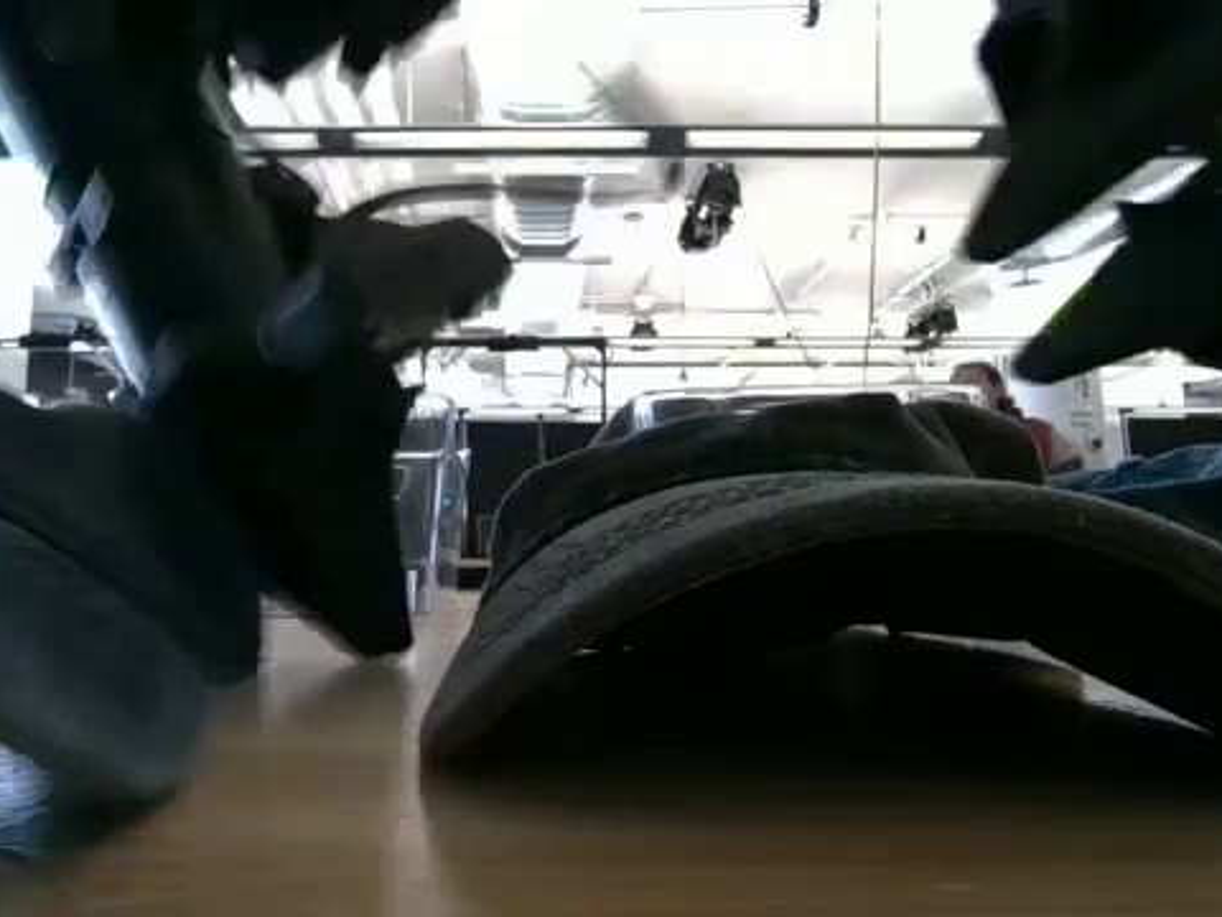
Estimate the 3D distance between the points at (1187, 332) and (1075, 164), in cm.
5.5
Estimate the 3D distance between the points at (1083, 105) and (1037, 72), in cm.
9.2
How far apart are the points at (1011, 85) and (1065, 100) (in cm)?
9.2
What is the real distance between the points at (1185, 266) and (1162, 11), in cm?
5.8
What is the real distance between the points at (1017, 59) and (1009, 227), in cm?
11.2
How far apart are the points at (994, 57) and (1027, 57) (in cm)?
0.9
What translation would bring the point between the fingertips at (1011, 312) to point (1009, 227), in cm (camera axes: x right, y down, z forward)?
-0.9, -1.5, -1.5
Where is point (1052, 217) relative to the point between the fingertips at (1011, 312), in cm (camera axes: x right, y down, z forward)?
-0.1, -1.7, -1.6
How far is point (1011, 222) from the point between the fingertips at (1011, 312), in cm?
2.4
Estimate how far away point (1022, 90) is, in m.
0.258
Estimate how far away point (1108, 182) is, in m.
0.172
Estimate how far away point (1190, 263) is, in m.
0.199
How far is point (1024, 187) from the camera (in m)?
0.180
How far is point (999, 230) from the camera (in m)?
0.180
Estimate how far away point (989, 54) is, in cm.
25.3
